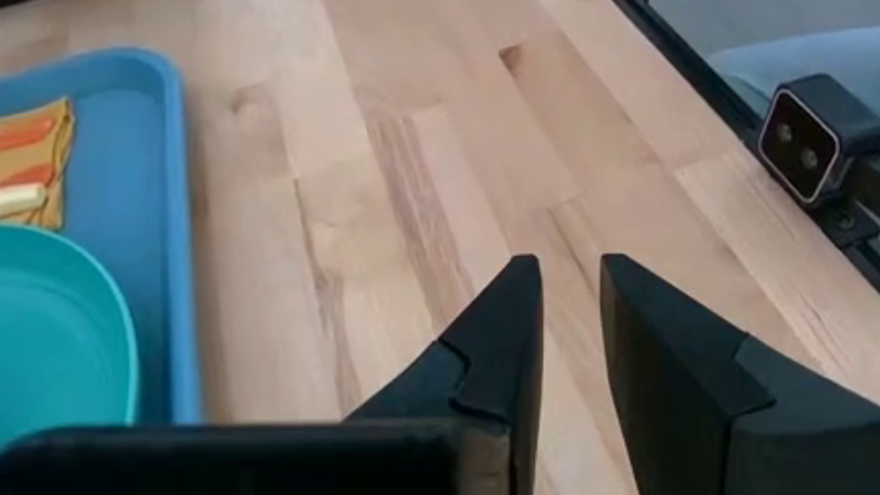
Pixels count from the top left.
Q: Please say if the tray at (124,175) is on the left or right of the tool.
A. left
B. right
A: A
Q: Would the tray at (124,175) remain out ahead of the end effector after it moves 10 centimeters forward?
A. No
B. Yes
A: B
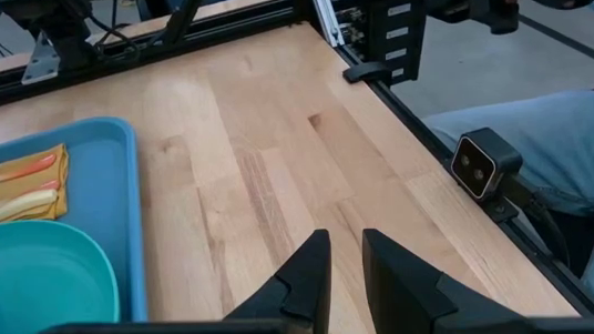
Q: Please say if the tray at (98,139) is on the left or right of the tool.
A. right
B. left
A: B
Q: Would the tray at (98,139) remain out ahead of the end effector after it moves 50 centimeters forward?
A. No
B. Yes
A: A
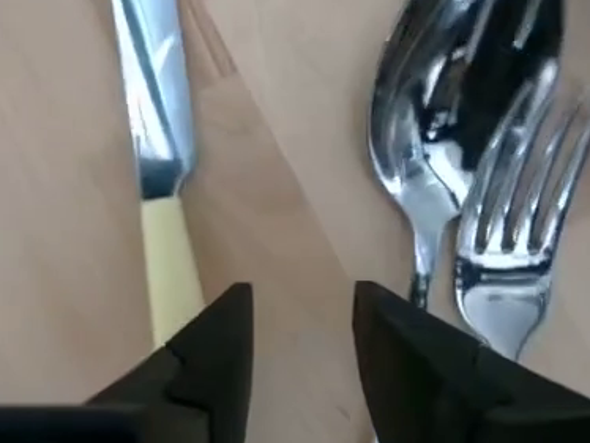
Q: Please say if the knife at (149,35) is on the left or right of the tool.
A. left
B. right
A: A
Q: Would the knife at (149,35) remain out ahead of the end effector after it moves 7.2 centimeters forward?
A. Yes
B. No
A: B
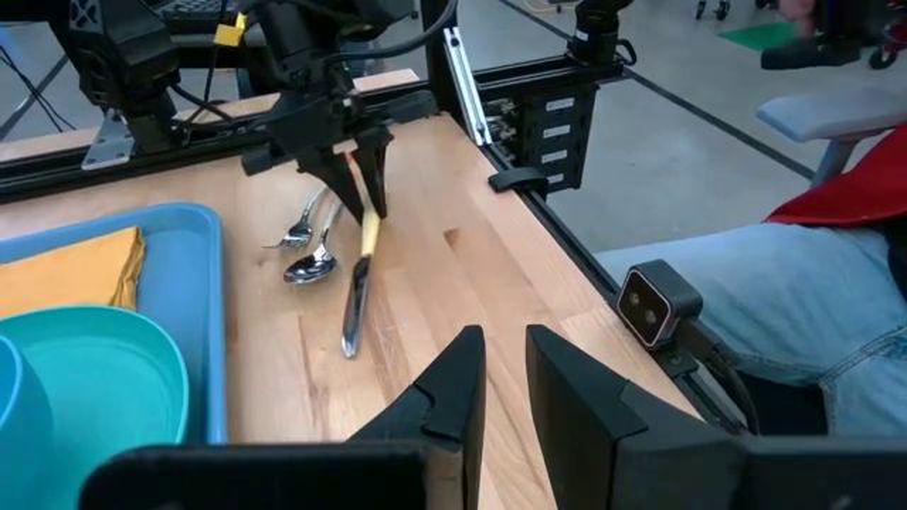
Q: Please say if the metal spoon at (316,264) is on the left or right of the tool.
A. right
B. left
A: B
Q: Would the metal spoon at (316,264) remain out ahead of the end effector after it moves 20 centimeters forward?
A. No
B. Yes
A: B
